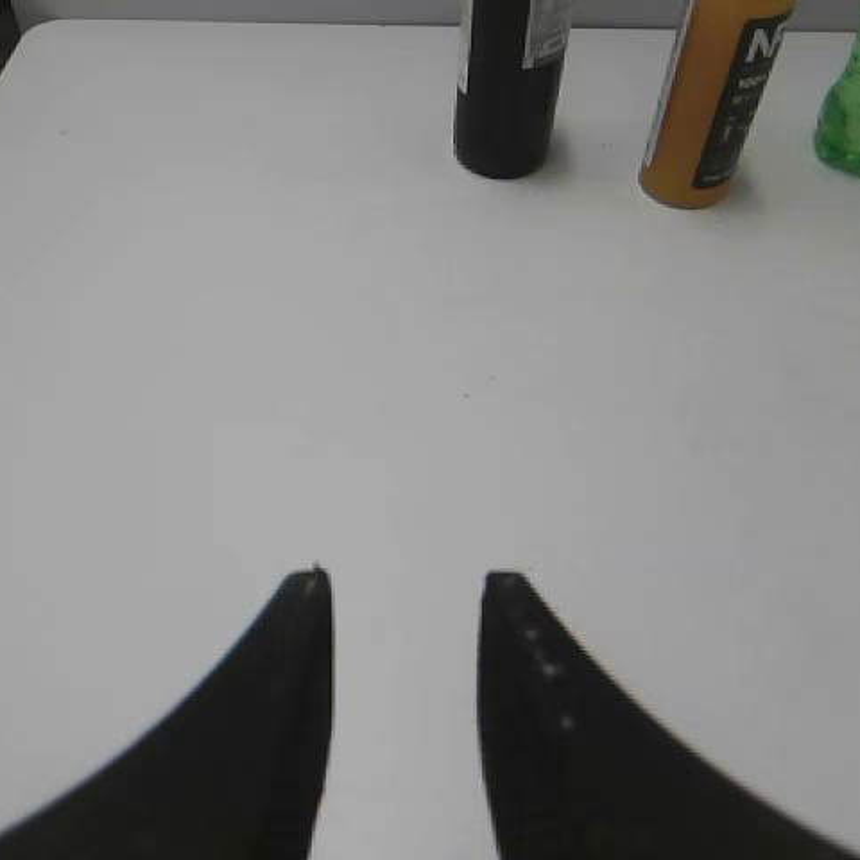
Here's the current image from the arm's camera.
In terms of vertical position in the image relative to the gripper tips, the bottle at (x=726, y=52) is further up.
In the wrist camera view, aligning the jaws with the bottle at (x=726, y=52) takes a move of 168 millimetres right and 82 millimetres up.
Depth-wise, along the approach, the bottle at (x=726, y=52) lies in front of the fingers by 390 millimetres.
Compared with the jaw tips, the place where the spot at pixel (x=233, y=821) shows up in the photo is lower.
